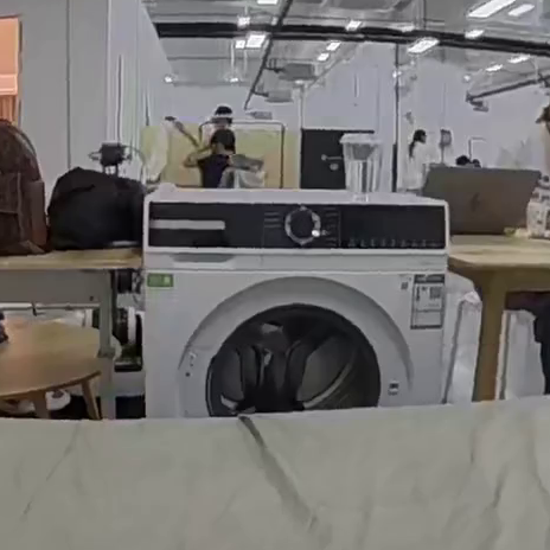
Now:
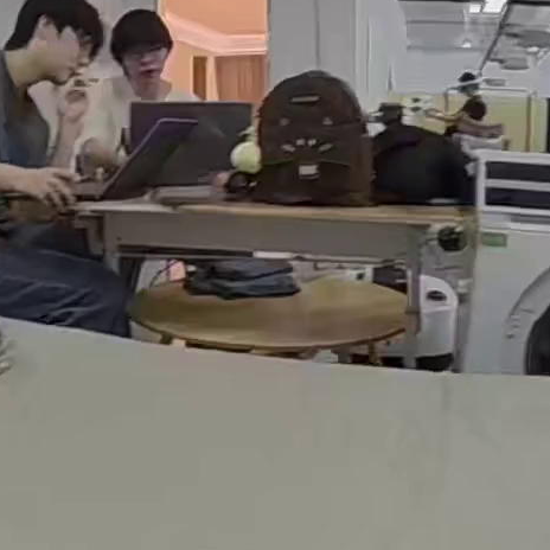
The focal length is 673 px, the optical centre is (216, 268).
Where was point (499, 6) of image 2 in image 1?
[261, 41]
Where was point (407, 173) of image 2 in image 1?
[81, 218]
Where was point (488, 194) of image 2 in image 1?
[153, 236]
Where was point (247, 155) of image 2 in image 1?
out of view
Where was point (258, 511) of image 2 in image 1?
out of view
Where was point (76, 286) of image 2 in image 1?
out of view
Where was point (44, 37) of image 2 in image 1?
out of view
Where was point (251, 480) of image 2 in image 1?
out of view
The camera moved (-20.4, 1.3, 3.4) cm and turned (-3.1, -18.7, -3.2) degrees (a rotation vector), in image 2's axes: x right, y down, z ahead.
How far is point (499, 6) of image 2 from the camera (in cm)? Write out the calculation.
Match in image 1: (261, 41)
Lens distortion: too large to triangulate
Estimated depth ≈ 721.6 cm
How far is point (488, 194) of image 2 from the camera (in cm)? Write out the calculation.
Match in image 1: (153, 236)
Lens distortion: too large to triangulate
Estimated depth ≈ 115.2 cm
